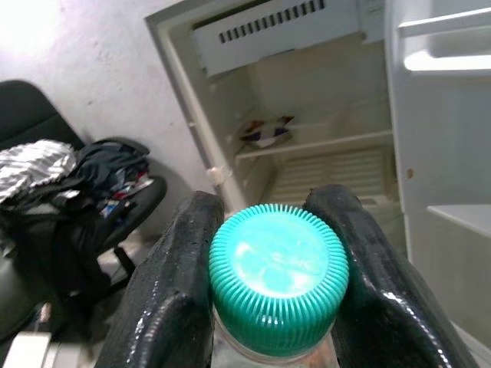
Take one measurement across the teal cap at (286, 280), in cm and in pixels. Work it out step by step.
Actual size ≈ 3.0 cm
Opposite edges: (210, 280), (348, 280)
Size in pixels = 348 - 210 = 138 px
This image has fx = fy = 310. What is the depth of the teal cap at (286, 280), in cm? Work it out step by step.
Distance from the camera = focal length · actual size / size in pixels = 310 · 3.0 / 138 = 6.7 cm
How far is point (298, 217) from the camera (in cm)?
7.5
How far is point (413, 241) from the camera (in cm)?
49.0
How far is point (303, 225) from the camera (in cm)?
7.4
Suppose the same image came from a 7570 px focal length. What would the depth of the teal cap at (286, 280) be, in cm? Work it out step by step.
Distance from the camera = focal length · actual size / size in pixels = 7570 · 3.0 / 138 = 164.6 cm
